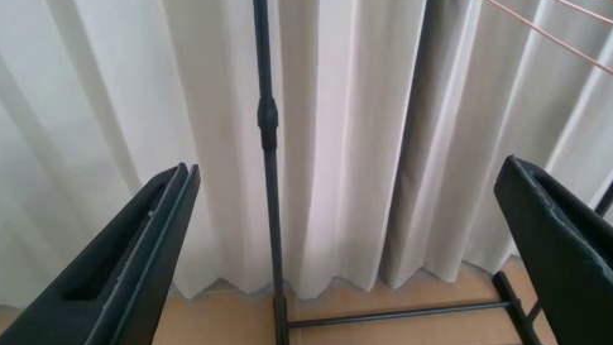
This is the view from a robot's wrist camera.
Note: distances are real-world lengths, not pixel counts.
> how far apart pixel (569,120) and pixel (243,113)
Round it.
about 77 cm
> From where the camera sits, does pixel (53,82) lie nearer than pixel (229,230)? Write 1 for yes and 0 for no.
1
> Could you check which is nearer to the camera, pixel (243,113) or pixel (97,206)?
pixel (243,113)
